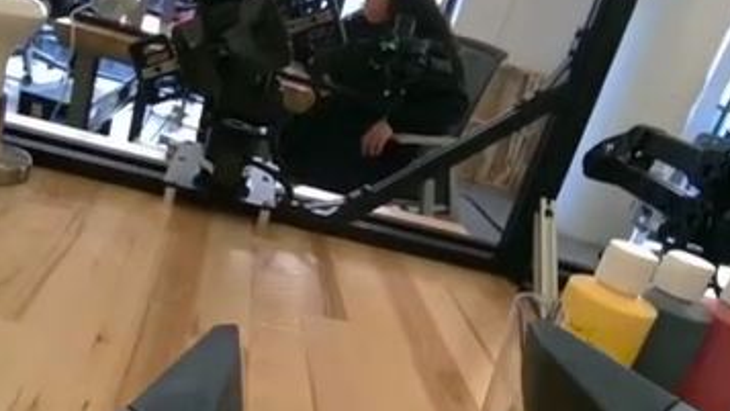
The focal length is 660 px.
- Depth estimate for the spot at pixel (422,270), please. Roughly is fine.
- 77 cm
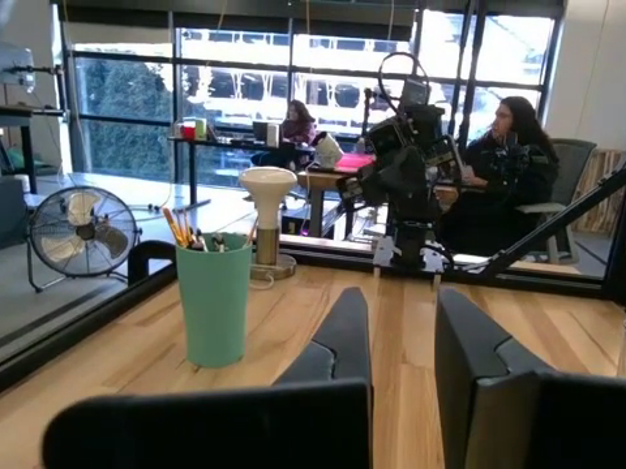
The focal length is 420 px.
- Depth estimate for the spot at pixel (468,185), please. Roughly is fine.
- 202 cm
